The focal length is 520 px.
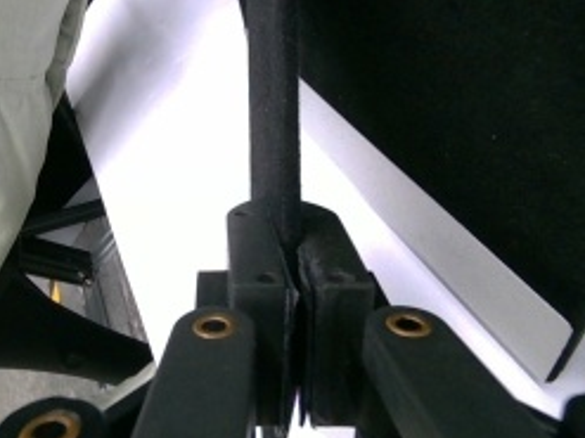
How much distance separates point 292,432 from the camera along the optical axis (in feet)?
0.555

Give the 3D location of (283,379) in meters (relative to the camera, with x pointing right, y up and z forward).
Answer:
(-0.002, -0.025, 0.080)

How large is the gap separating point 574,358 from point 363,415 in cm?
7.7

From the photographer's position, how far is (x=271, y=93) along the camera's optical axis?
0.092m

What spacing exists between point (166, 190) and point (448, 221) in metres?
0.135

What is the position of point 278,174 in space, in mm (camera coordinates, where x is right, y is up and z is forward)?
(-3, 8, 96)

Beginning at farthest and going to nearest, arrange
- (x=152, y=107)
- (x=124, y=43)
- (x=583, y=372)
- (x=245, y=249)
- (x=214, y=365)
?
1. (x=124, y=43)
2. (x=152, y=107)
3. (x=583, y=372)
4. (x=245, y=249)
5. (x=214, y=365)

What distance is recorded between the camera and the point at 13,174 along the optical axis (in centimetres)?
27.7

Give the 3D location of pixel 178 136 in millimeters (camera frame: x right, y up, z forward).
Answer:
(-55, 40, 244)

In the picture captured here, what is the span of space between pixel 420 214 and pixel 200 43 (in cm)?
15.2

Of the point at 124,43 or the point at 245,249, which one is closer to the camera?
the point at 245,249

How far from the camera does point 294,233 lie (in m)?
0.095

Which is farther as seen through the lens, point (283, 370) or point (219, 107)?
point (219, 107)

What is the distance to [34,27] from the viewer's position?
0.797 ft

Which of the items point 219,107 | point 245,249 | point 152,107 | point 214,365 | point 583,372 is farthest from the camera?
point 152,107

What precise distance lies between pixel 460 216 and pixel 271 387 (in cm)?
9.4

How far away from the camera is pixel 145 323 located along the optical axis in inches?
8.86

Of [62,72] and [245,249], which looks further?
[62,72]

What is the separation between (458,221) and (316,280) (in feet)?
0.285

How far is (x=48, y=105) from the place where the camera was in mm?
283

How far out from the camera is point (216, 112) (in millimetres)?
232

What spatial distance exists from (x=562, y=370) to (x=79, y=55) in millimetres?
325

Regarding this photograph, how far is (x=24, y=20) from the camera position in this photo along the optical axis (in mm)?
237
